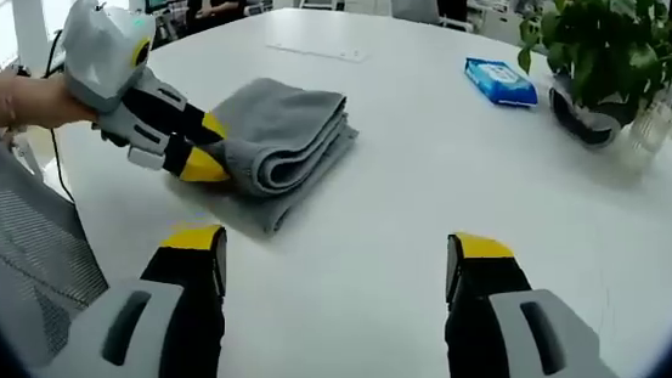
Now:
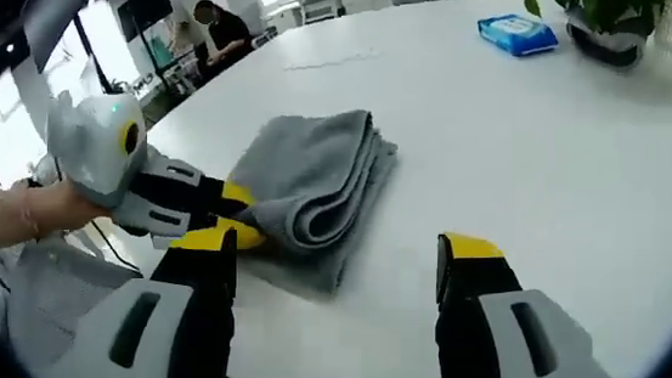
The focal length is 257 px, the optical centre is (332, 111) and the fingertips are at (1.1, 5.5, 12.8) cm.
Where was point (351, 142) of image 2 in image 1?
[322, 115]
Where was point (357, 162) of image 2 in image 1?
[322, 133]
